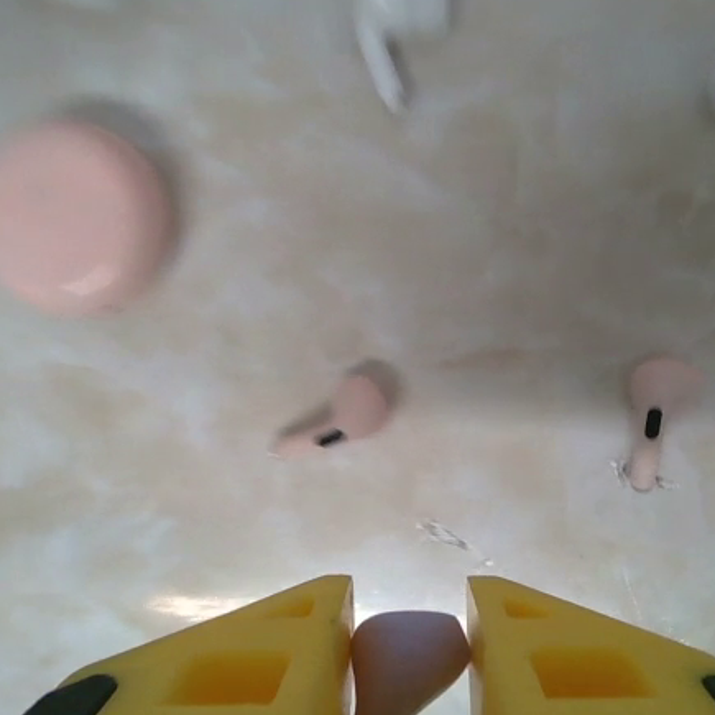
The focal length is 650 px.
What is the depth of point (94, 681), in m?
0.06
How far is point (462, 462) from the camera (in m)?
0.17
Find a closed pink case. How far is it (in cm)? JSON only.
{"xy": [71, 217], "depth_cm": 15.5}
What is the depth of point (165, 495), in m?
0.18
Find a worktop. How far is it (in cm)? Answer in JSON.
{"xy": [539, 242], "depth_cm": 16.2}
